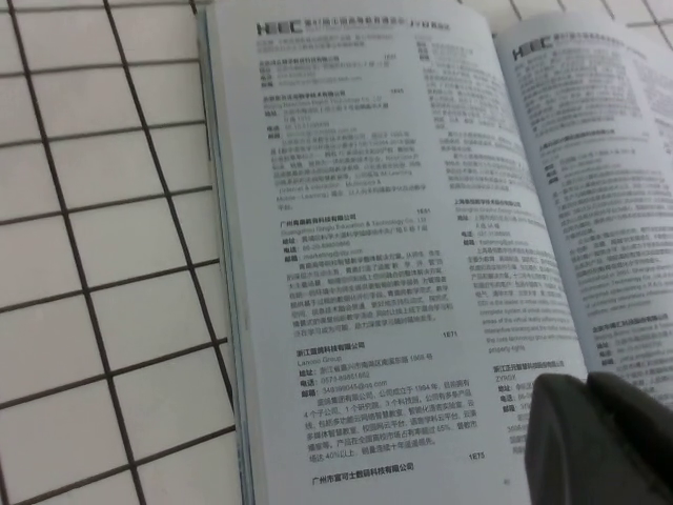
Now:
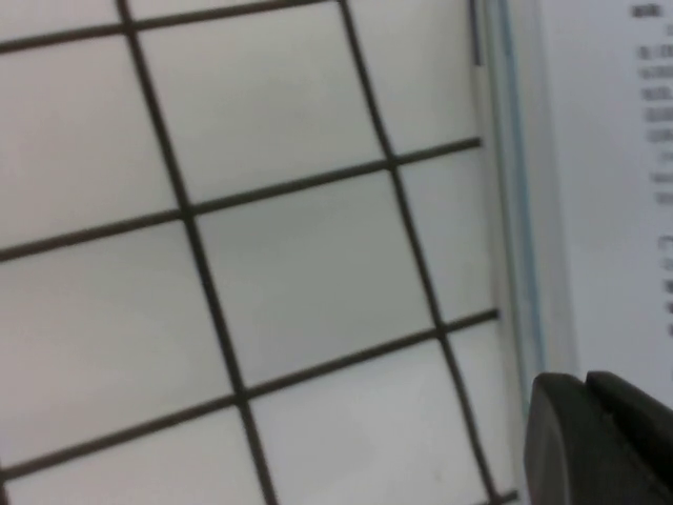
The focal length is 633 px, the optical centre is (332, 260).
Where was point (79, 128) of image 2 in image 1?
[18, 199]
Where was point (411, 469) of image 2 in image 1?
[195, 365]
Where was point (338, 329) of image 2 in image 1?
[154, 295]
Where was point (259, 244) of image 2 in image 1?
[111, 253]
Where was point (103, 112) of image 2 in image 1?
[31, 191]
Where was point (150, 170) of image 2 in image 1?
[54, 218]
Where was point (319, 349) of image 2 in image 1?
[144, 305]
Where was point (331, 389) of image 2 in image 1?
[150, 324]
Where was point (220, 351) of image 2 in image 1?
[88, 305]
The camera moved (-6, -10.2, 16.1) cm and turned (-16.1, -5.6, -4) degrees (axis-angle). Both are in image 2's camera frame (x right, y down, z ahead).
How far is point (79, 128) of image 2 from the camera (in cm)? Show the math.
Match in image 1: (18, 199)
Lens distortion: small
Corrected for the turn = (18, 199) rotated by (16.1, 5.6, 4) degrees = (84, -5)
Parallax in y = -5 − 128 = -133 px
Pixels from centre = -5 − 260 = -265 px
Depth = (focal length × move down − pixels from centre × move ahead) / parallax = (633 × (-10.2) − (-265) × 16.1) / (-133) = (-6456.6 − (-4266.5)) / (-133) = -2190.1 / (-133) = 16.5 cm
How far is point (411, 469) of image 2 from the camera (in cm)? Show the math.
Match in image 1: (195, 365)
Lens distortion: small
Corrected for the turn = (195, 365) rotated by (16.1, 5.6, 4) degrees = (259, 178)
Parallax in y = 178 − 469 = -291 px
Pixels from centre = 178 − 260 = -82 px
Depth = (focal length × move down − pixels from centre × move ahead) / parallax = (633 × (-10.2) − (-82) × 16.1) / (-291) = (-6456.6 − (-1320.2)) / (-291) = -5136.4 / (-291) = 17.7 cm
